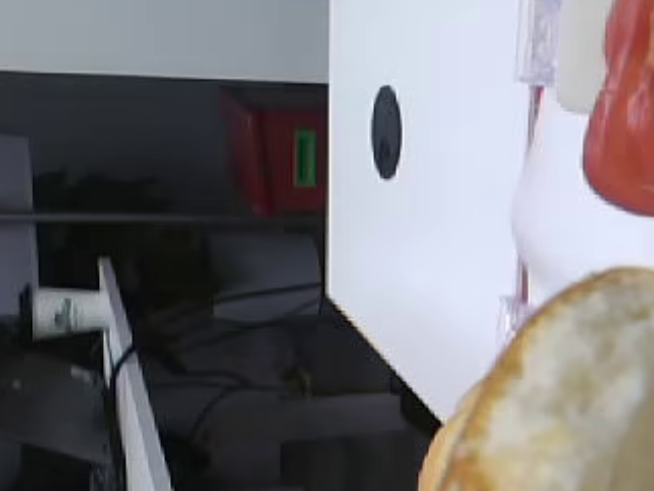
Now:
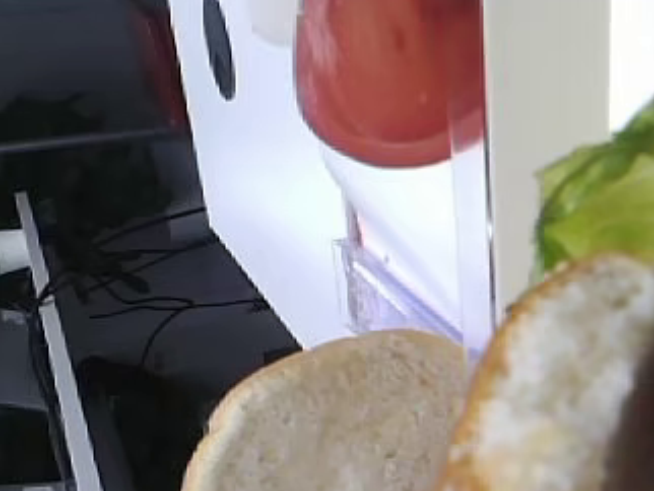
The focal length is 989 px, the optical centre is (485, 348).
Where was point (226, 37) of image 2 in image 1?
[399, 126]
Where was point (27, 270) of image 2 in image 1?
[102, 332]
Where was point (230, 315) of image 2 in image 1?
[266, 401]
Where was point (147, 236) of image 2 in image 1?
[192, 320]
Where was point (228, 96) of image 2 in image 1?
[387, 176]
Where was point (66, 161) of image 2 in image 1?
[129, 240]
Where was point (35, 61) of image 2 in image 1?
[116, 146]
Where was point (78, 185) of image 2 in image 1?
[137, 264]
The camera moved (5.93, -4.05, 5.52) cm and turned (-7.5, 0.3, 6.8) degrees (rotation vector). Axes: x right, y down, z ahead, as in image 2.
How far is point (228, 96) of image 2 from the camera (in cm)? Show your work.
In image 1: (387, 176)
Lens distortion: small
Corrected for the turn = (387, 176) rotated by (7.5, -0.3, -6.8) degrees = (350, 53)
Parallax in x = 350 − 228 = 122 px
Pixels from centre = 350 − 485 = -135 px
Depth = (focal length × move right − pixels from centre × move ahead) / parallax = (989 × 5.93 − (-135) × 5.52) / 122 = (5864.77 − (-745.2)) / 122 = 6609.97 / 122 = 54.2 cm
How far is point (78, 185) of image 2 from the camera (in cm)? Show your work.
In image 1: (137, 264)
Lens distortion: small
Corrected for the turn = (137, 264) rotated by (7.5, -0.3, -6.8) degrees = (110, 175)
Parallax in x = 110 − 78 = 32 px
Pixels from centre = 110 − 485 = -375 px
Depth = (focal length × move right − pixels from centre × move ahead) / parallax = (989 × 5.93 − (-375) × 5.52) / 32 = (5864.77 − (-2070)) / 32 = 7934.77 / 32 = 248.0 cm
